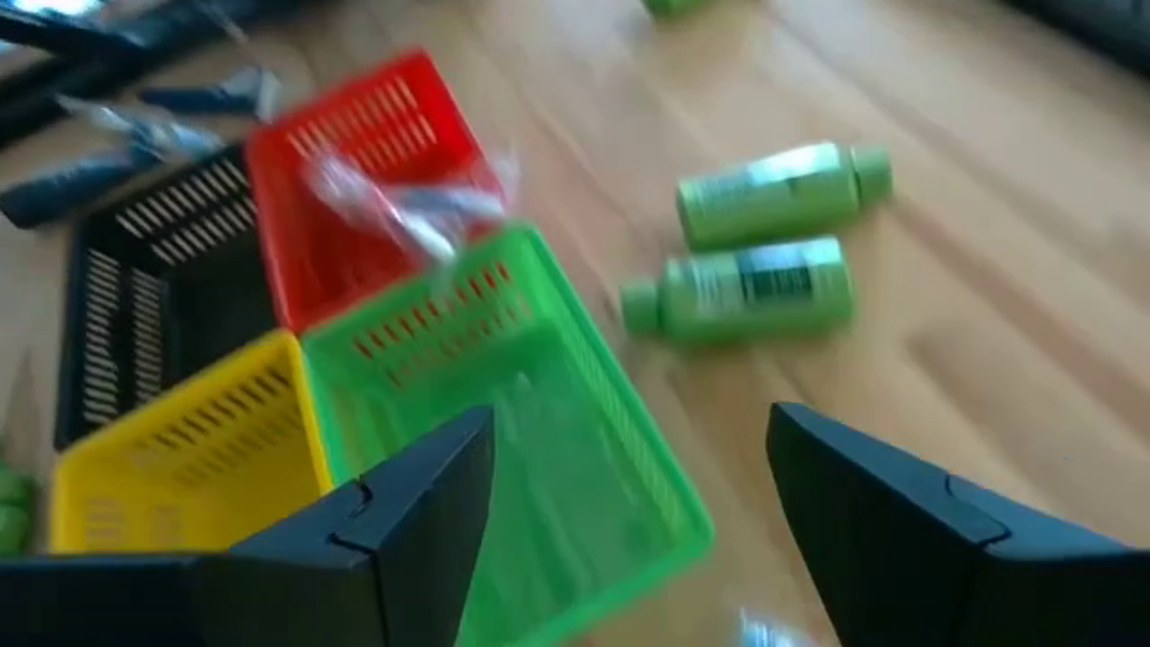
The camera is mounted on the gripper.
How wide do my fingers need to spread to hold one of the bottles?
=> 39 millimetres
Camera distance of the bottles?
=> 252 millimetres
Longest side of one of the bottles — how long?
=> 96 millimetres
